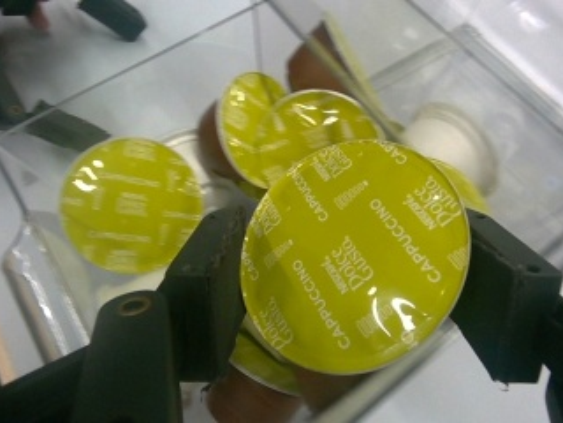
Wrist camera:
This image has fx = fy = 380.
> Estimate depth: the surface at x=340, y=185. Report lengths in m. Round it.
about 0.09m
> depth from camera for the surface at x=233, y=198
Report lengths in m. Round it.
about 0.19m
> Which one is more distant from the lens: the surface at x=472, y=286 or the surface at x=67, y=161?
the surface at x=67, y=161
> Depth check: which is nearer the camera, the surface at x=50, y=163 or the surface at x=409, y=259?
the surface at x=409, y=259
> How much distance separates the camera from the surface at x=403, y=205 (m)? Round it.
about 0.08m
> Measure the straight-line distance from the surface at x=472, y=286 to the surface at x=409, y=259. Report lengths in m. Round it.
about 0.02m
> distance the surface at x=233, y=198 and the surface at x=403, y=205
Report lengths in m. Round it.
about 0.12m
